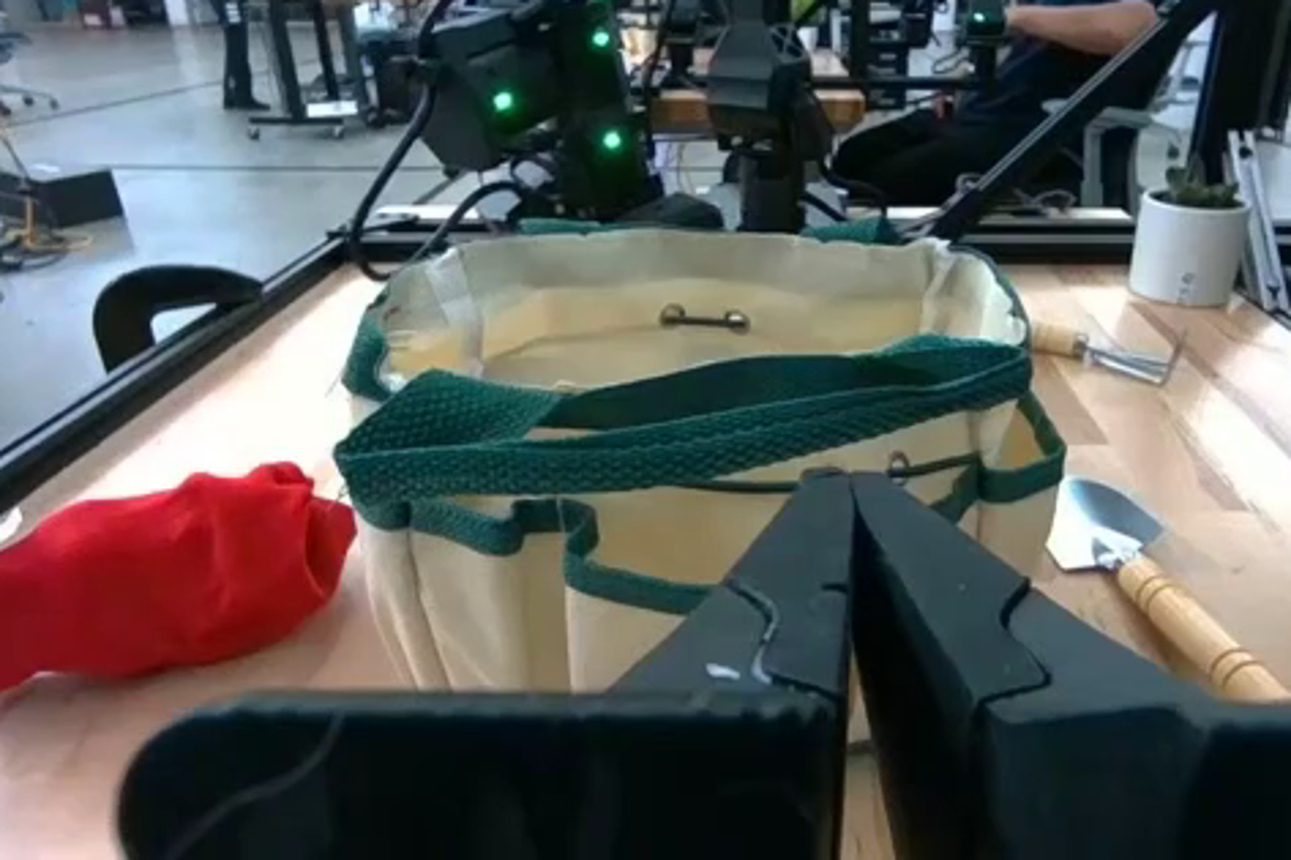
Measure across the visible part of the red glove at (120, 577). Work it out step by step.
Physical size: about 6.3 cm
Opposite edges: (104, 501), (142, 672)
Size in the image = sqrt((142 - 104)^2 + (672 - 501)^2) = 175 px
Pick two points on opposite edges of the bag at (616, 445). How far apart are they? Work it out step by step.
Physical size: about 15.6 cm
Opposite edges: (358, 510), (1025, 343)
Size in the image = sqrt((1025 - 358)^2 + (510 - 343)^2) = 688 px
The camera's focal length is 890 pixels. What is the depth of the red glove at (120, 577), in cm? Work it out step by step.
Depth = focal length * physical size / size in the image = 890 * 6.3 / 175 = 32.0 cm
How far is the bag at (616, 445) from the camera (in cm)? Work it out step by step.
Depth = focal length * physical size / size in the image = 890 * 15.6 / 688 = 20.2 cm
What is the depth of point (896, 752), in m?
0.081
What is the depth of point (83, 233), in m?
3.349
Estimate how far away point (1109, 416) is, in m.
0.513
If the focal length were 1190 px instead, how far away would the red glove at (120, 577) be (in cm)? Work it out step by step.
Depth = focal length * physical size / size in the image = 1190 * 6.3 / 175 = 42.8 cm
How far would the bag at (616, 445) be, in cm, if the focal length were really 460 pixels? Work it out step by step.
Depth = focal length * physical size / size in the image = 460 * 15.6 / 688 = 10.4 cm
